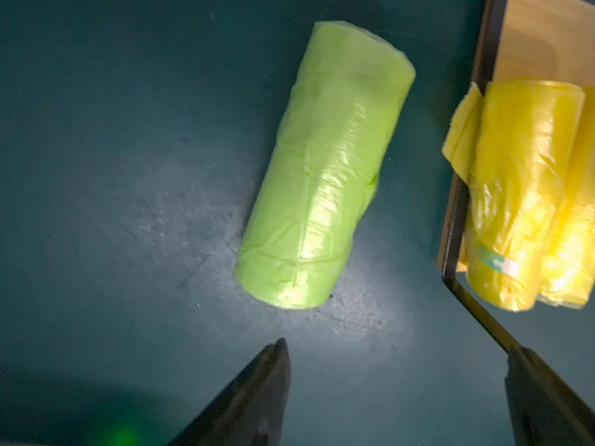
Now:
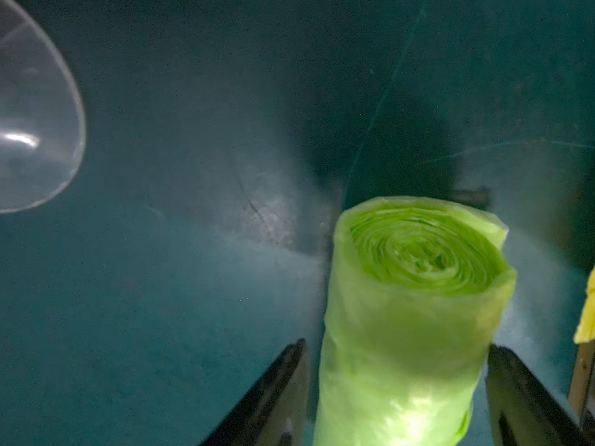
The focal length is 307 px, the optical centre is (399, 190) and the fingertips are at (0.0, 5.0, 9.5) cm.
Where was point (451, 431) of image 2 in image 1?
[369, 175]
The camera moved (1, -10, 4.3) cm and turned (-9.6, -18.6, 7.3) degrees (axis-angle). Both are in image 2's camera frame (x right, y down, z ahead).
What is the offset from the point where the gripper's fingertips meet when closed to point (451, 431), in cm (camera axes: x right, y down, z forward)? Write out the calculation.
Same point in image 1: (369, 175)
Lens distortion: small
Without the rotation = (369, 175) rotated by (9.6, 18.6, -7.3) degrees = (465, 119)
Parallax in y = 119 - 431 = -312 px
Pixels from centre = 119 - 190 = -71 px
Depth = (focal length * move down - pixels from centre * move ahead) / parallax = (307 * (-10) - (-71) * 4.3) / (-312) = (-3070 - (-305.3)) / (-312) = -2764.7 / (-312) = 8.9 cm
Right of the camera ≈ 1.5 cm
Down from the camera ≈ 6.5 cm
From the fingertips = (right, down, depth) - fingertips = (1.5, 6.5, 8.9) - (0.0, 5.0, 9.5) = (1.5, 1.5, -0.6) cm
If I closed now, would that point be between the fingertips? maybe
